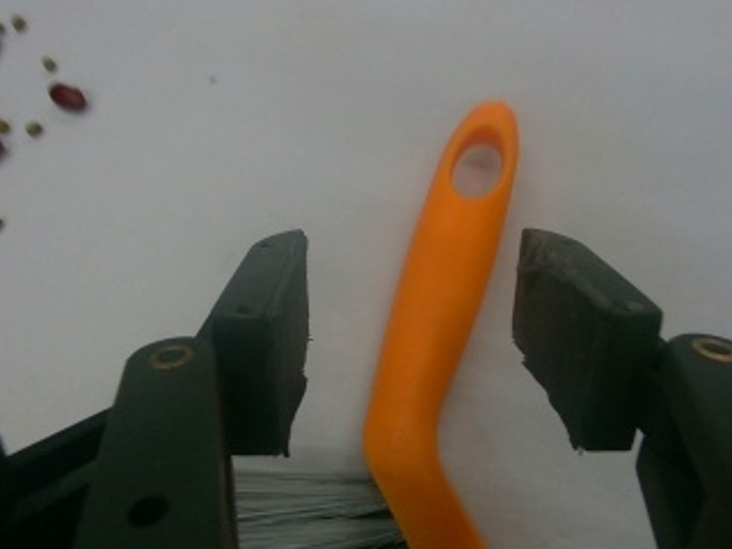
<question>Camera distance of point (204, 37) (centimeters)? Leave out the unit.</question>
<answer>19.3</answer>
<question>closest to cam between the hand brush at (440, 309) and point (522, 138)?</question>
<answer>hand brush at (440, 309)</answer>
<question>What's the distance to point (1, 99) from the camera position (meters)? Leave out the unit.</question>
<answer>0.193</answer>
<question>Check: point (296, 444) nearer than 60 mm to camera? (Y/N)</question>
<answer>N</answer>
